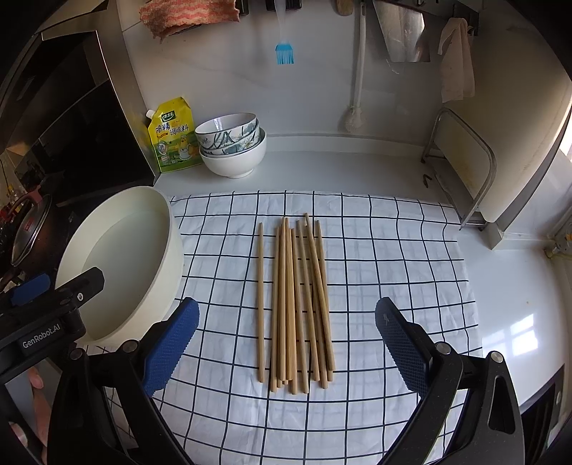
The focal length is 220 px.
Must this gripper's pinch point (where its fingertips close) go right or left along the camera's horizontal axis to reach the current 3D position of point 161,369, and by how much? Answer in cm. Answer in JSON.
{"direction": "left", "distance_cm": 5.0}

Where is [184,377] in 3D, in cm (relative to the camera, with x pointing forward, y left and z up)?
(22.4, 13.3, -17.2)

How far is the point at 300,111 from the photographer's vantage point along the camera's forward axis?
400mm

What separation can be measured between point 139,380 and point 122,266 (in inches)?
13.32

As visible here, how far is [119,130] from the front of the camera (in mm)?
327

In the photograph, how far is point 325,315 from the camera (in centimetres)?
25.7

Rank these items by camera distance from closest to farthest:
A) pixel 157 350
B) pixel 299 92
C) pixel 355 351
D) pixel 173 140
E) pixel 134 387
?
pixel 134 387
pixel 157 350
pixel 355 351
pixel 299 92
pixel 173 140

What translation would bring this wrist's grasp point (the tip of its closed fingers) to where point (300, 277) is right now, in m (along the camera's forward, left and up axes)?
(0.169, -0.016, -0.008)

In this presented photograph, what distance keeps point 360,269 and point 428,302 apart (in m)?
0.115

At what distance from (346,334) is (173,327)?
22.3cm

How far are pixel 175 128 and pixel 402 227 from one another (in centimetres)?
51.5

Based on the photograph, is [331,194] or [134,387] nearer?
[134,387]

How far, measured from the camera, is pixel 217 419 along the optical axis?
193mm

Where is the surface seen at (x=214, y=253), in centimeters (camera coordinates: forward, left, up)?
(32.8, 11.3, -1.5)

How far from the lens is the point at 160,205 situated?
0.333 metres

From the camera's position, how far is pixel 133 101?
0.317 m

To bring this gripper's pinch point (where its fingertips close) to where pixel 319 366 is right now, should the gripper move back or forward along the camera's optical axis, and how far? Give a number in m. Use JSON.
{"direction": "forward", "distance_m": 0.100}

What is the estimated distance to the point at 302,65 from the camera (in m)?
0.315

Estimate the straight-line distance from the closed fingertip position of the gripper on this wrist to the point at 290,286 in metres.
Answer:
0.157

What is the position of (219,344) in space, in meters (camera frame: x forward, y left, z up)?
(0.250, 0.086, -0.128)

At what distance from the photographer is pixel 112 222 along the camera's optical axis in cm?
34.8

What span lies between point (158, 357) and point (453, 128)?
517 millimetres

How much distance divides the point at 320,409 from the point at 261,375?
3.22 inches

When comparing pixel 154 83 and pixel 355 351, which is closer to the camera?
pixel 355 351

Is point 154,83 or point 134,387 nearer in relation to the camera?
point 134,387

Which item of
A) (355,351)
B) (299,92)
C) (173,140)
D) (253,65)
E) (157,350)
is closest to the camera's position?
(157,350)

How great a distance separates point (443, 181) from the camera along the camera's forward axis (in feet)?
1.204
